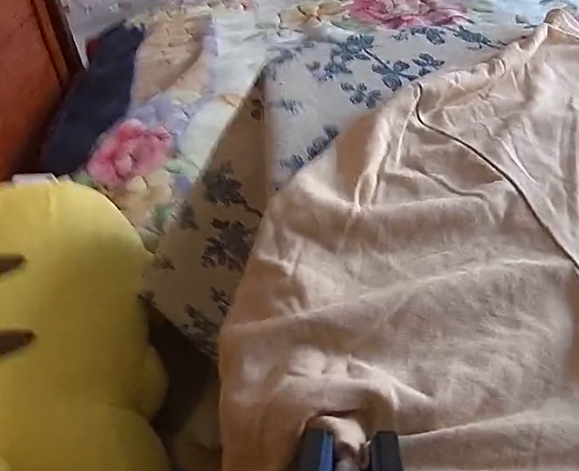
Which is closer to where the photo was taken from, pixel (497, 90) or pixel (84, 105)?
pixel (497, 90)

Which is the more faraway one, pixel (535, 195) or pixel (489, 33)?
pixel (489, 33)

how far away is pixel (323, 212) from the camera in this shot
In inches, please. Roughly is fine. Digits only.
7

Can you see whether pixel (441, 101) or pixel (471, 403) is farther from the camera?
pixel (441, 101)

